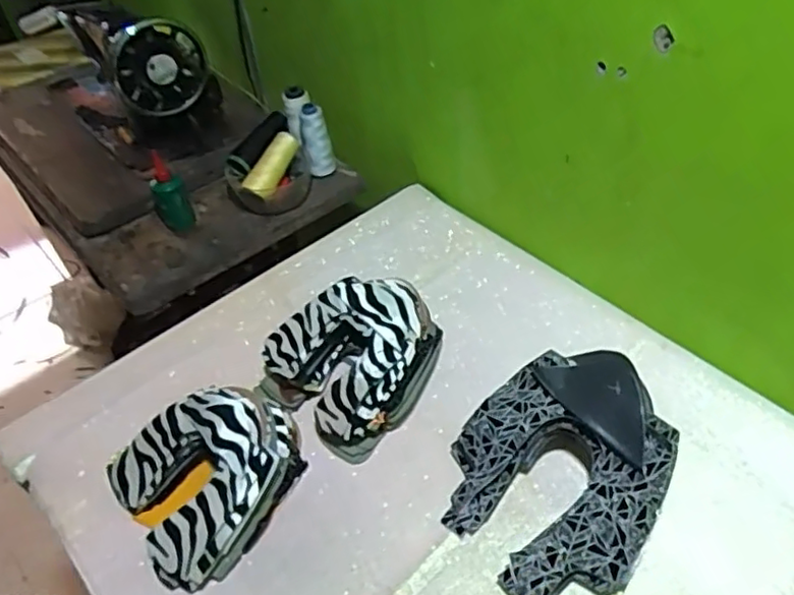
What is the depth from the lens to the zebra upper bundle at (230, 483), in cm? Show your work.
Opposite edges: (292, 417), (150, 560)
Actual span across the view ≈ 19.4 cm
Span in the image = √((292 − 150)² + (560 − 417)²) = 202 px
Focal length ≈ 650 px
Distance = focal length × actual span ÷ span in the image = 650 × 19.4 ÷ 202 = 62.4 cm
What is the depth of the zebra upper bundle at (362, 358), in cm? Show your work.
Opposite edges: (285, 408), (410, 283)
Actual span across the view ≈ 19.5 cm
Span in the image = √((410 − 285)² + (408 − 283)²) = 177 px
Distance = focal length × actual span ÷ span in the image = 650 × 19.5 ÷ 177 = 71.6 cm
